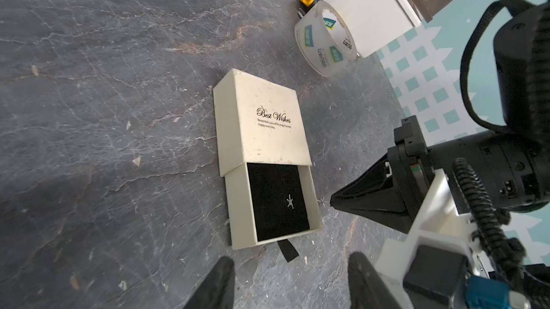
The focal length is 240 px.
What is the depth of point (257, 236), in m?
0.17
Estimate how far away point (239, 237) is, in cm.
17.2
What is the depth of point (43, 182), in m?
0.12
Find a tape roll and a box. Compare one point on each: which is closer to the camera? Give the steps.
Tape roll: pixel (326, 46), depth ≈ 35.8 cm
Box: pixel (264, 158), depth ≈ 19.0 cm
Comparison: 19.0 < 35.8
Closer to the camera: box
